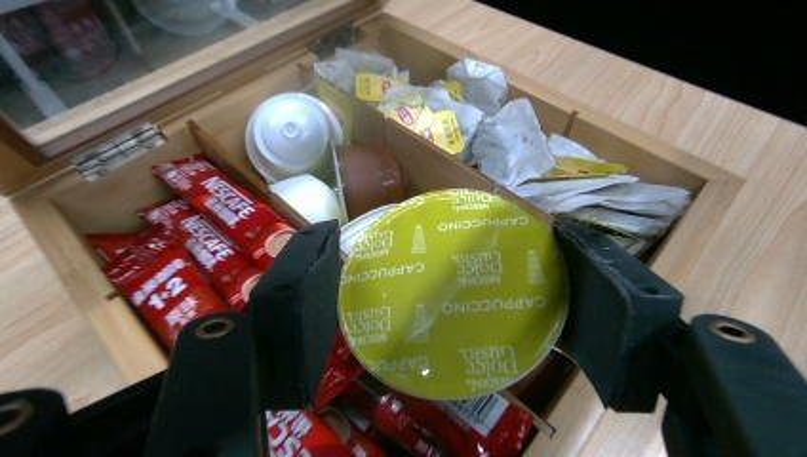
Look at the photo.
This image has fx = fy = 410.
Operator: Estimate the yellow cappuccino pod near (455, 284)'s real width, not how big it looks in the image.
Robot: 45 millimetres.
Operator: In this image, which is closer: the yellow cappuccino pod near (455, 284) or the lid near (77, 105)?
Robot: The yellow cappuccino pod.
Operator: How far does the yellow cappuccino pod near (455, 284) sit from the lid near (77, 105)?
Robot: 189 millimetres.
